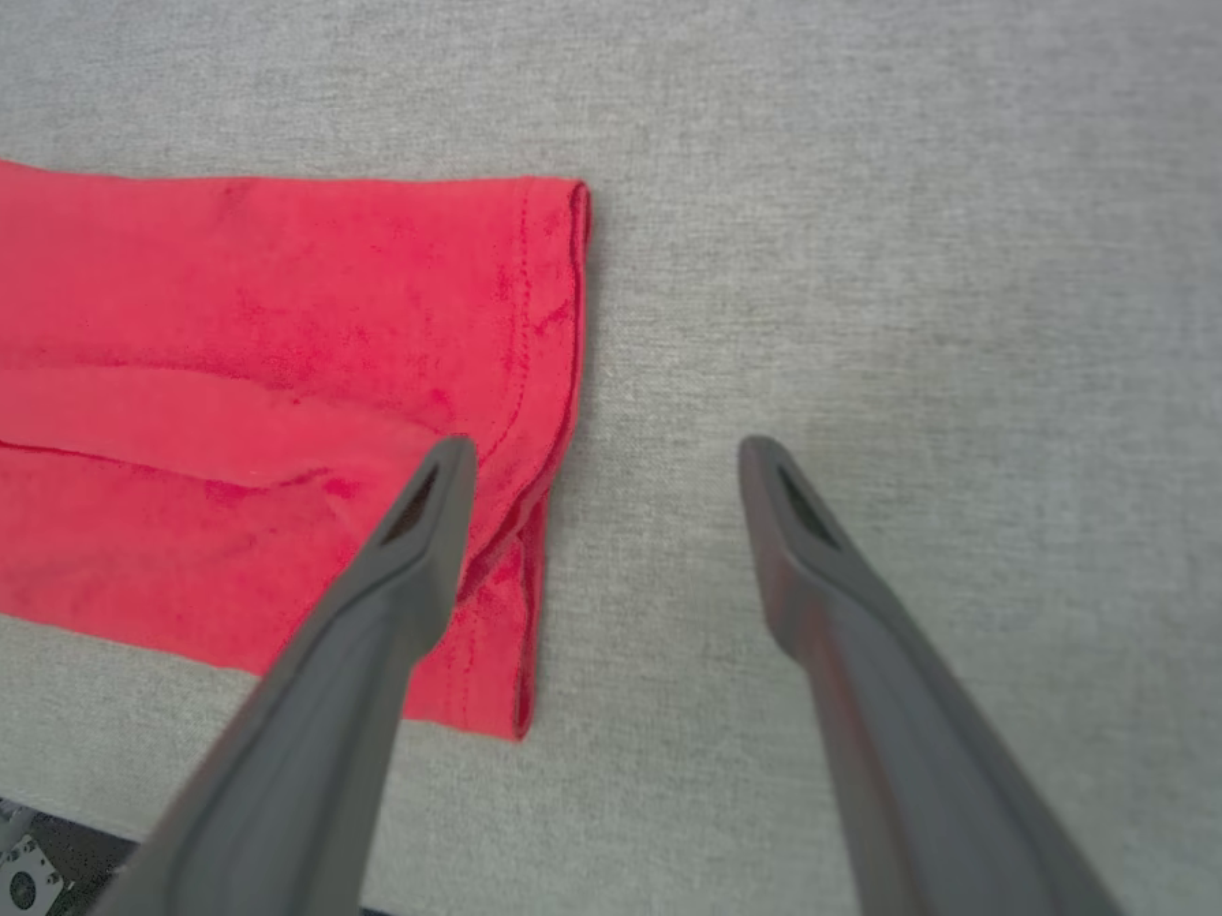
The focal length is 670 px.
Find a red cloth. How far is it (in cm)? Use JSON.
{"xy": [165, 361], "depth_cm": 20.1}
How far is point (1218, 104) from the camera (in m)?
0.15
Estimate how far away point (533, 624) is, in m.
0.17
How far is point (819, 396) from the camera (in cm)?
16.1
